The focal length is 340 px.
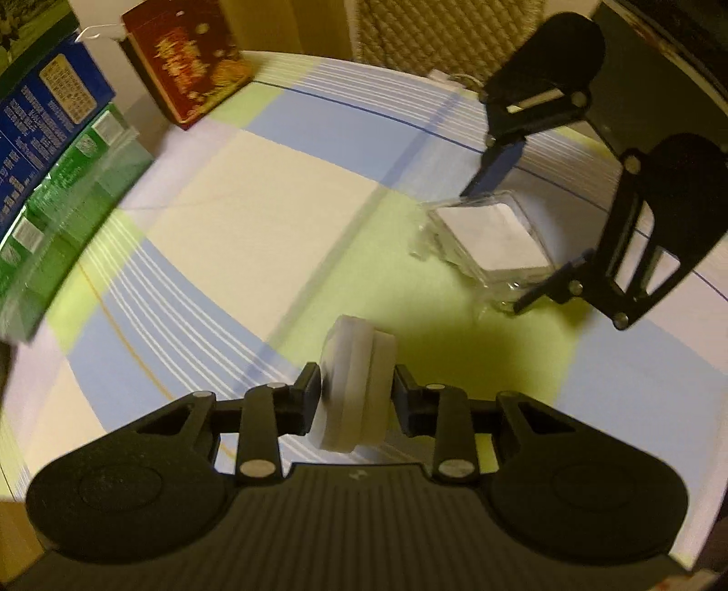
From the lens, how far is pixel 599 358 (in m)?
0.16

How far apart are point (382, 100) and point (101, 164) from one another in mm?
277

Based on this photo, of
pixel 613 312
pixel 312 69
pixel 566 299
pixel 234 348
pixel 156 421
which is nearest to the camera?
pixel 156 421

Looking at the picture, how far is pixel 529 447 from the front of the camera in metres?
0.06

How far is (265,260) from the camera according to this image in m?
0.21

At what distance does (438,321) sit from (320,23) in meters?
0.80

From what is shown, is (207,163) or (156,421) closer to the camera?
(156,421)

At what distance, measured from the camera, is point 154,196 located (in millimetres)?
255

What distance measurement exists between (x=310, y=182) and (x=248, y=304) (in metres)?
0.10

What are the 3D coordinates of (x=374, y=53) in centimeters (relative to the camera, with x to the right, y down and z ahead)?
(3.7, -58.7, 69.5)

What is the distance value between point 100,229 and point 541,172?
1.262 feet

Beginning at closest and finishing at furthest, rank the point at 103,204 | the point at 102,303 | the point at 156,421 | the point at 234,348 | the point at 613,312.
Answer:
the point at 156,421 → the point at 613,312 → the point at 234,348 → the point at 102,303 → the point at 103,204

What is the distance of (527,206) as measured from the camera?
0.20 meters

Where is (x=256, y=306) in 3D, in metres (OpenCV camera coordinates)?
(-0.062, 0.010, 0.200)

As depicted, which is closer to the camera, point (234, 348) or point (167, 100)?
point (234, 348)

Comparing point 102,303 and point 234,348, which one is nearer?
point 234,348

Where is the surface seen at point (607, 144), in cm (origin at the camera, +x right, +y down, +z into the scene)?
(10.4, -6.1, 10.4)

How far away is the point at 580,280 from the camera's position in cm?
12.7

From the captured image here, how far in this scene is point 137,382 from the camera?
189 millimetres

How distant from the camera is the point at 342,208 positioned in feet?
0.72

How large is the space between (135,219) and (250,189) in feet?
0.38

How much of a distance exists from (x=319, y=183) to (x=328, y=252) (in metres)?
0.06

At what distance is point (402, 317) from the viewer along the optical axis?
18.6 cm
